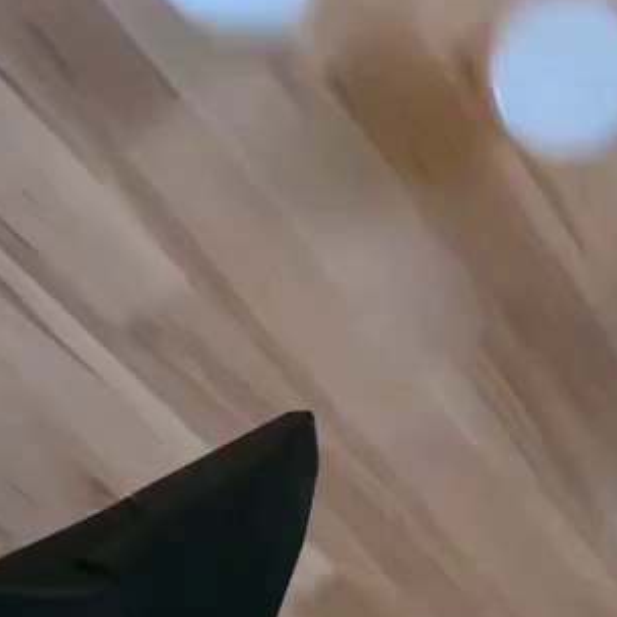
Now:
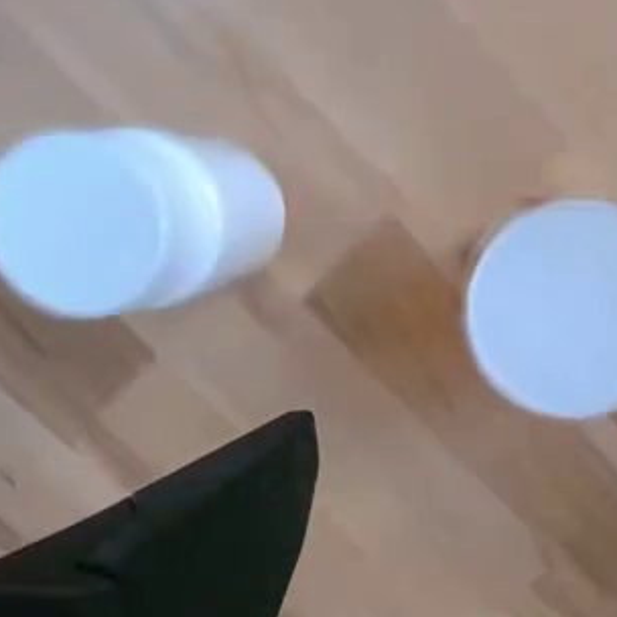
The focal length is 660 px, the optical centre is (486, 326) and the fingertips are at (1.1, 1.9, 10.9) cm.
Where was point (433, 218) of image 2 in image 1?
[440, 17]
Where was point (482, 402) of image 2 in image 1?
[455, 183]
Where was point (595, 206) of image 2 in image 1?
[589, 6]
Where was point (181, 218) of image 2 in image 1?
out of view
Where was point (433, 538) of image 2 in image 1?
[403, 292]
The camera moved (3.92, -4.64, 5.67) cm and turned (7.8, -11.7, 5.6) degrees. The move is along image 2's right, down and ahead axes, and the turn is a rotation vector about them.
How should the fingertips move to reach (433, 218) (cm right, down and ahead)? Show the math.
In image 1: (440, 17)
Lens distortion: small
Without the rotation = (440, 17) rotated by (-7.8, 11.7, -5.6) degrees = (550, 119)
Shift in x = 550 - 433 = 117 px
Pixels from centre = 550 - 486 = 64 px
Depth = (focal length * move right - pixels from centre * move ahead) / shift = (660 * 3.92 - 64 * 5.67) / 117 = (2587.2 - 362.88) / 117 = 2224.32 / 117 = 19.0 cm
Right of the camera = (x - centre x) * depth / focal length = (433 - 486) * 19.0 / 660 = -1.5 cm
Down from the camera = (y - centre y) * depth / focal length = (218 - 326) * 19.0 / 660 = -3.1 cm
From the fingertips = (right, down, depth) - fingertips = (-1.5, -3.1, 19.0) - (1.1, 1.9, 10.9) = (-2.6, -5.0, 8.1) cm
Between the fingers? no
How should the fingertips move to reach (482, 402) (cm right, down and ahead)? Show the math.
In image 1: (455, 183)
Lens distortion: small
Without the rotation = (455, 183) rotated by (-7.8, 11.7, -5.6) degrees = (581, 271)
Shift in y = 271 - 402 = -131 px
Pixels from centre = 271 - 326 = -55 px
Depth = (focal length * move down - pixels from centre * move ahead) / shift = (660 * (-4.64) - (-55) * 5.67) / (-131) = (-3062.4 - (-311.85)) / (-131) = -2750.55 / (-131) = 21.0 cm
Right of the camera = (x - centre x) * depth / focal length = (482 - 486) * 21.0 / 660 = -0.1 cm
Down from the camera = (y - centre y) * depth / focal length = (402 - 326) * 21.0 / 660 = 2.4 cm
From the fingertips = (right, down, depth) - fingertips = (-0.1, 2.4, 21.0) - (1.1, 1.9, 10.9) = (-1.2, 0.5, 10.1) cm
Between the fingers? no
